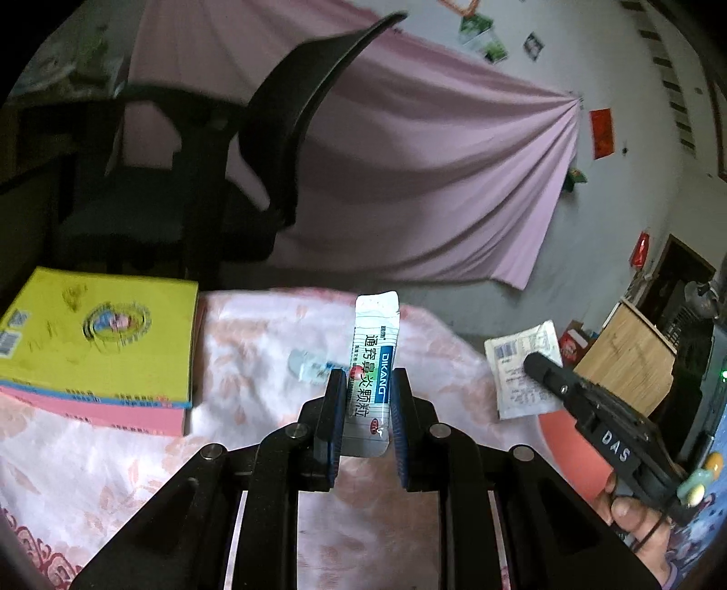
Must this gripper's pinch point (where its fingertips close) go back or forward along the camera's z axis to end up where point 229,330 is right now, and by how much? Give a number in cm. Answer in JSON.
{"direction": "forward", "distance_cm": 7.1}

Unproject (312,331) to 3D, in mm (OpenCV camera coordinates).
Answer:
(-44, 21, 228)

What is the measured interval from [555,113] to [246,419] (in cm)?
156.2

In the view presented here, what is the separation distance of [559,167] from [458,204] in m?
0.64

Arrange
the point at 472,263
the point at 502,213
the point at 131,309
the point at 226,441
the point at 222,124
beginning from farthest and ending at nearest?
the point at 472,263 > the point at 502,213 > the point at 222,124 > the point at 131,309 > the point at 226,441

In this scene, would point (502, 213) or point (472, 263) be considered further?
point (472, 263)

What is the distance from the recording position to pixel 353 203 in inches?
35.31

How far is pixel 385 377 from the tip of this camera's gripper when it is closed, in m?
0.02

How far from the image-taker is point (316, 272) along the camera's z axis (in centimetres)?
103.0

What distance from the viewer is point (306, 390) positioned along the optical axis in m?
0.19

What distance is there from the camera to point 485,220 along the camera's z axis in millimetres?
1079

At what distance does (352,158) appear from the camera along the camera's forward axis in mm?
804

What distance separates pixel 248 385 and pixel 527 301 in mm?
1781

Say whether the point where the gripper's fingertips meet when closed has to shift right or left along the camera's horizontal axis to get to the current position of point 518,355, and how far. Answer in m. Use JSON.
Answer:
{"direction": "right", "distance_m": 0.118}

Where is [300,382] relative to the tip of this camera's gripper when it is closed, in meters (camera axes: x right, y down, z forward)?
(-0.046, 0.020, 0.060)

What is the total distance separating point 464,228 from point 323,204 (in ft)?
1.89

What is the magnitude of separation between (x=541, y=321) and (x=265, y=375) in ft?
6.83

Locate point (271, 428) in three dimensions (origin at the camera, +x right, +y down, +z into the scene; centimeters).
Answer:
(-5.8, 7.5, 15.4)

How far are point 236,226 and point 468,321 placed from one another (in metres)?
1.35

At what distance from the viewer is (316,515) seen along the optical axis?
0.12 m

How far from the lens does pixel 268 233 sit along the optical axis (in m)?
0.47

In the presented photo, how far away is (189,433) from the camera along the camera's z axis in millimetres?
123

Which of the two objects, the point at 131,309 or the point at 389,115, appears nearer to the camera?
the point at 131,309

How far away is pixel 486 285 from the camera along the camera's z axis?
4.481 ft

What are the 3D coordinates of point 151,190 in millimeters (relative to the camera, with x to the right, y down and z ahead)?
(-431, -234, 403)

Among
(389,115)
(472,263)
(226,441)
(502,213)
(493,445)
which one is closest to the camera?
(226,441)

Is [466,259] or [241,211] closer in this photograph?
[241,211]
